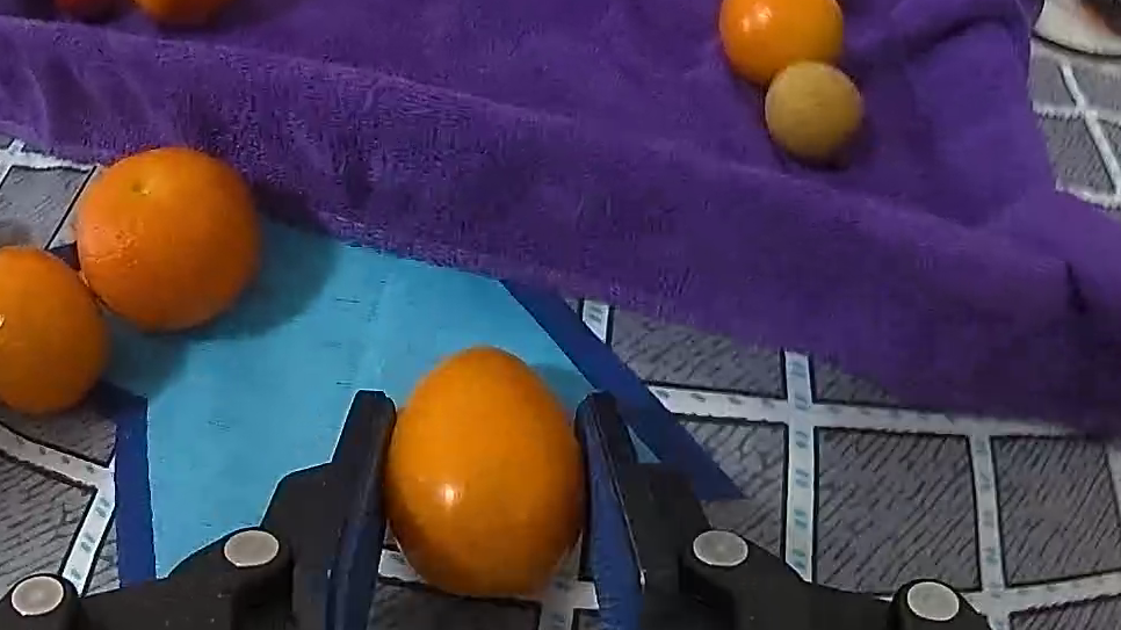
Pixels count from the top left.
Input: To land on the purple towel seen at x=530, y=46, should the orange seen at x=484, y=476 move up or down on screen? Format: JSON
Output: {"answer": "up"}
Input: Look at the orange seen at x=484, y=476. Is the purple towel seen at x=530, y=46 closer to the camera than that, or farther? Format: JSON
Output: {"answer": "farther"}
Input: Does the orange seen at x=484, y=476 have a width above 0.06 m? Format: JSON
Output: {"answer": false}
